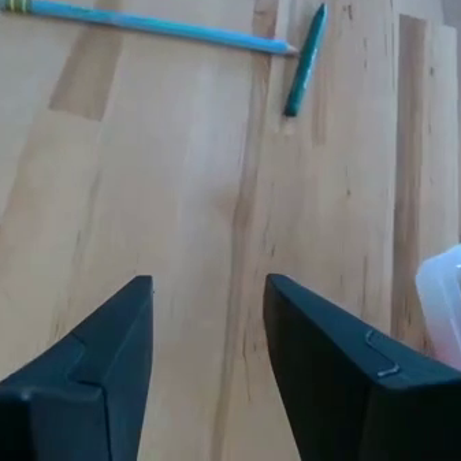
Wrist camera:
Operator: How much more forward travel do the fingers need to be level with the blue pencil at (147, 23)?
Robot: Approx. 196 millimeters.
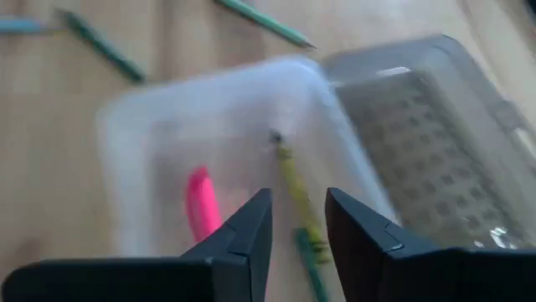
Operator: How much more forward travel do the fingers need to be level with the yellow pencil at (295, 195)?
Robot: Approx. 65 millimeters.
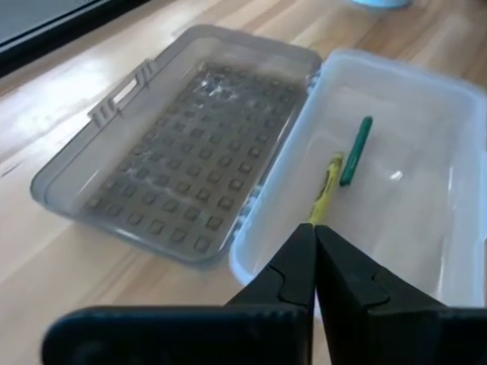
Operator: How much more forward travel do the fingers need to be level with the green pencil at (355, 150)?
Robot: Approx. 157 millimeters.
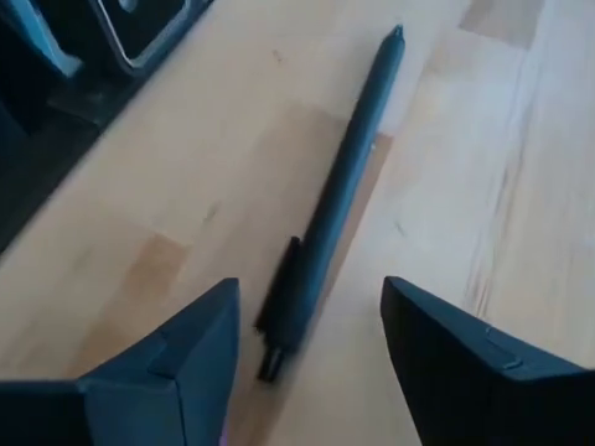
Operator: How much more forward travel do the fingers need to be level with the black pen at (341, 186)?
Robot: Approx. 32 millimeters.
